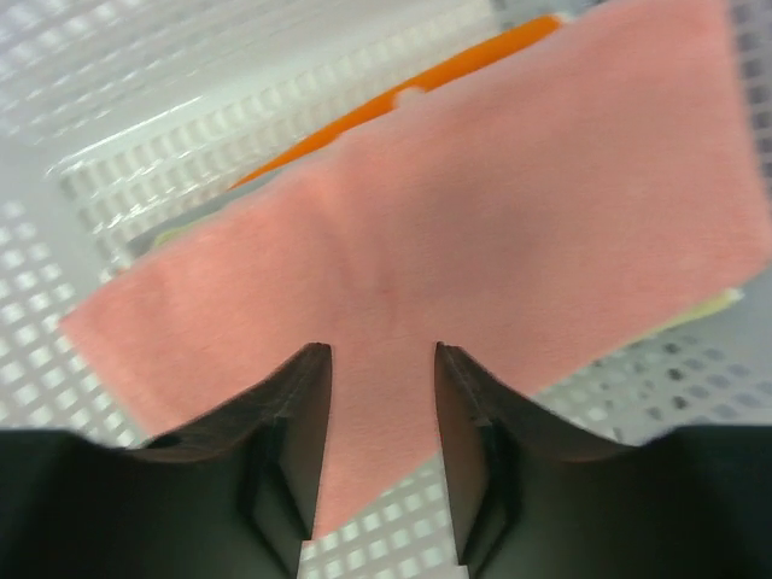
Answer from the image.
<question>Sideways distance, fingertips to the orange towel at [548, 204]?</question>
<answer>Right 2.6 inches</answer>
<question>How much further along its pointing direction must the tool tip go to reach the level of the orange towel at [548, 204]?</question>
<answer>Around 2.3 inches</answer>
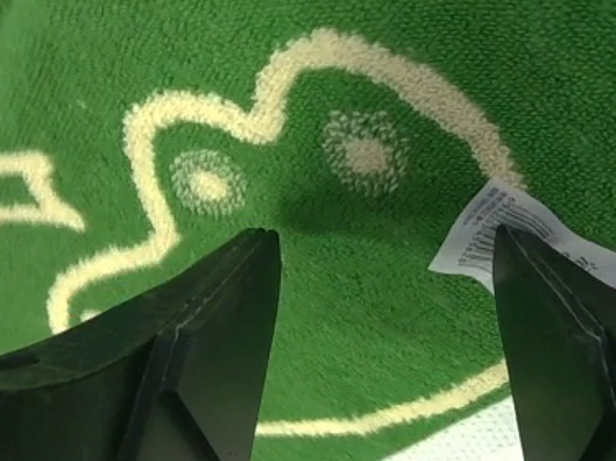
<question>Sideways distance, fingertips to the towel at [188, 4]?</question>
<answer>Left 1.5 inches</answer>
<question>How much further along its pointing direction must the tool tip go to reach the level of the towel?</question>
<answer>Around 1.1 inches</answer>
